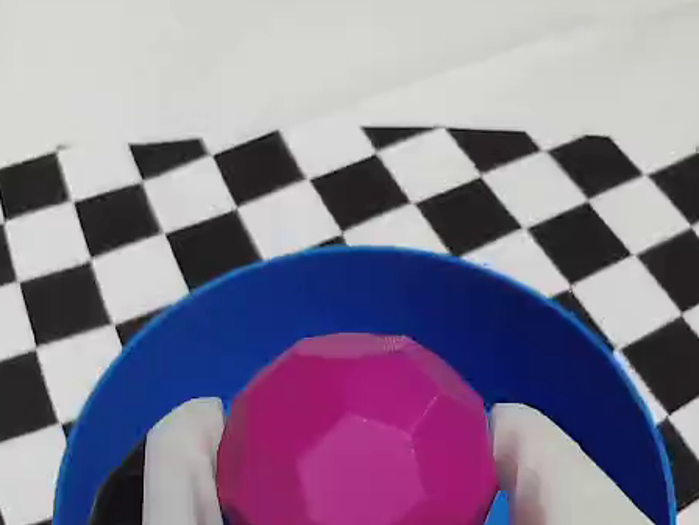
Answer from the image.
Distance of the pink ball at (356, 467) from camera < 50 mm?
No
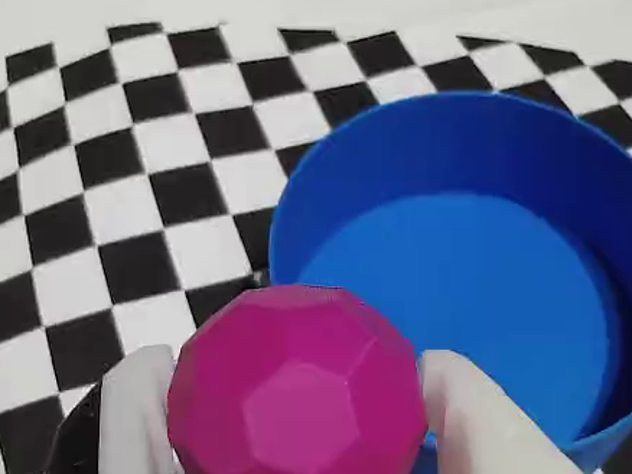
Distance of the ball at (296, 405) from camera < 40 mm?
No
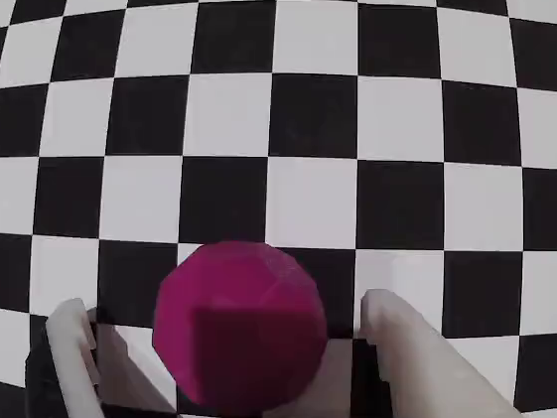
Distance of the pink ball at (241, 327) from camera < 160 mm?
Yes
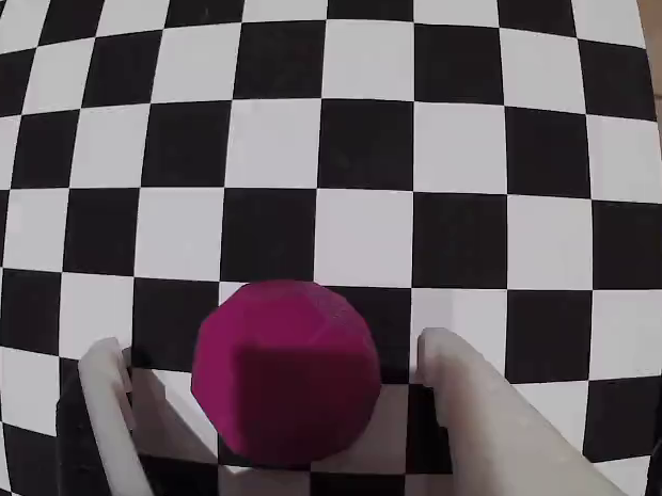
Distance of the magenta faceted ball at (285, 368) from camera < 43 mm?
No
